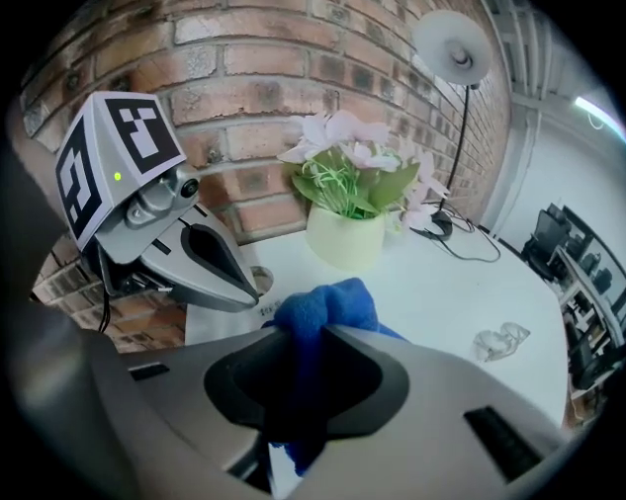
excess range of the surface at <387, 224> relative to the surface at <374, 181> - 4 centimetres
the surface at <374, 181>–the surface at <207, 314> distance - 25 centimetres
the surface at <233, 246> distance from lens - 14 centimetres
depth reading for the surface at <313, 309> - 10 centimetres
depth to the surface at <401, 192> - 14 centimetres
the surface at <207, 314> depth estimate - 15 centimetres
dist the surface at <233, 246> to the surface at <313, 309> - 10 centimetres
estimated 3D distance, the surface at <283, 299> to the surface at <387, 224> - 18 centimetres
